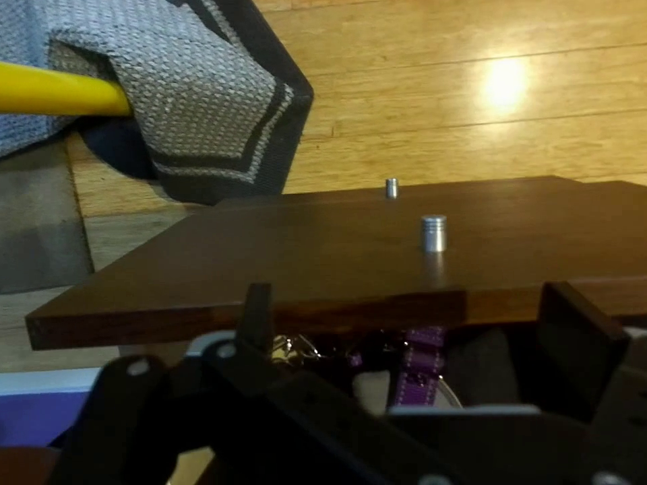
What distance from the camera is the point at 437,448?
0.087 metres

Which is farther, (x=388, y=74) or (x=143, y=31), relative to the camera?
(x=388, y=74)

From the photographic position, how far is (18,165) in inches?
47.17

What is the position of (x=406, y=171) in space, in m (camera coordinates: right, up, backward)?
(0.200, 0.173, -1.210)

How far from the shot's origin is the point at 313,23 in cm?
113.2

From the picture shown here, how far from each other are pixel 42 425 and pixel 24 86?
32.36 inches

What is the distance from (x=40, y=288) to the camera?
127.6 centimetres

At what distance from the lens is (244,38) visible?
110.2 centimetres

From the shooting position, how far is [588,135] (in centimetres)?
117.7

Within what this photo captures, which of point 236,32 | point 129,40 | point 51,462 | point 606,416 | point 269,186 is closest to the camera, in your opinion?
point 606,416

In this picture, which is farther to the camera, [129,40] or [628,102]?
[628,102]

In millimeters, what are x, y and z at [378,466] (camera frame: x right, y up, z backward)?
(8, -33, -73)

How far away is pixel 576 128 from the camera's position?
1.174 meters

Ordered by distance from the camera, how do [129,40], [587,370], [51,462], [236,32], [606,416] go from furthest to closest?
1. [236,32]
2. [129,40]
3. [51,462]
4. [587,370]
5. [606,416]

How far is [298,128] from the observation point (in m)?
1.190

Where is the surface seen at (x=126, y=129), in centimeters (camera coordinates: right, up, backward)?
(-44.2, 25.4, -109.9)

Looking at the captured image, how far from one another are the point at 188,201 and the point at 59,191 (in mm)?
335

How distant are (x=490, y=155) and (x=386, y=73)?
0.315m

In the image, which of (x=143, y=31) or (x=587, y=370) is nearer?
(x=587, y=370)

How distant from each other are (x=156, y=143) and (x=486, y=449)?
1.019 meters

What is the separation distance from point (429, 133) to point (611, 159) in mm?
431

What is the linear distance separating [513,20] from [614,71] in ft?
0.856

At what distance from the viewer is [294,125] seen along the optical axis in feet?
3.883
